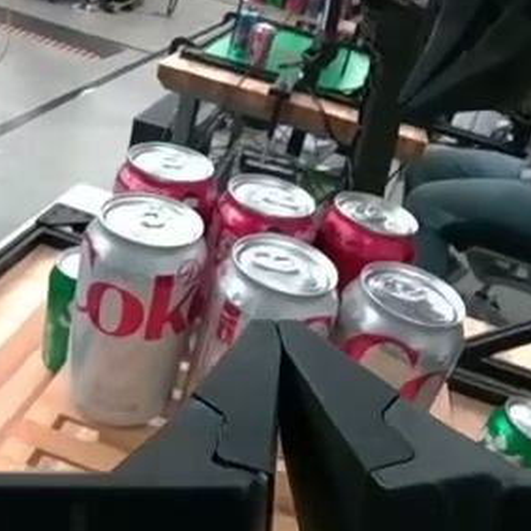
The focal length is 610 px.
Hooking the green can @ (526, 436) and towing it rightward across the picture would take it which way, away from the centre or toward the centre? -> away from the centre
From the camera's view, would pushing the green can @ (526, 436) on its right side make it slide toward the red can @ (366, 229)? -> yes
If a crop mistakenly cut the red can @ (366, 229) out of the photo, which half was kept, left or right? -> left
